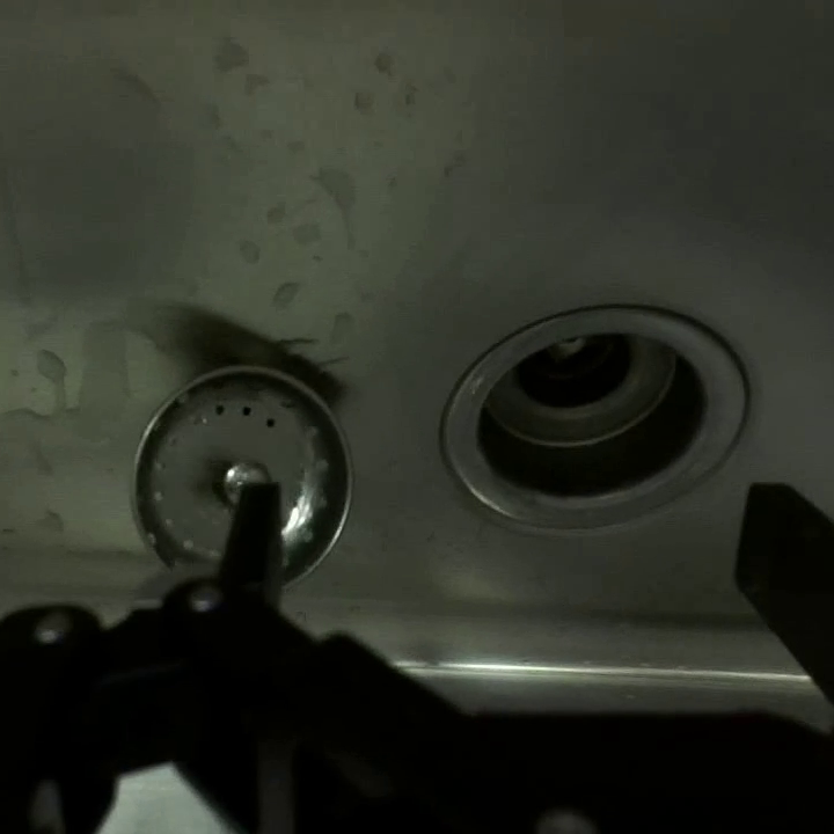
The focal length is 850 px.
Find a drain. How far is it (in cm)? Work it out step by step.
Location: (597, 407)
Edge pixels: (449, 465), (739, 368)
Span in the image = sqrt((739 - 449)^2 + (465 - 368)^2) = 306 px
Real span ≈ 11.4 cm
Depth = focal length * real span / span in the image = 850 * 11.4 / 306 = 31.7 cm
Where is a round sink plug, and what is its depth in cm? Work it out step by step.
Location: (246, 430)
Edge pixels: (136, 456), (350, 484)
Span in the image = sqrt((350 - 136)^2 + (484 - 456)^2) = 216 px
Real span ≈ 8.2 cm
Depth = focal length * real span / span in the image = 850 * 8.2 / 216 = 32.3 cm
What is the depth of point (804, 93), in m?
0.241
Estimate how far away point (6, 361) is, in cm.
31.2
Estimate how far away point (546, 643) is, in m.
0.396
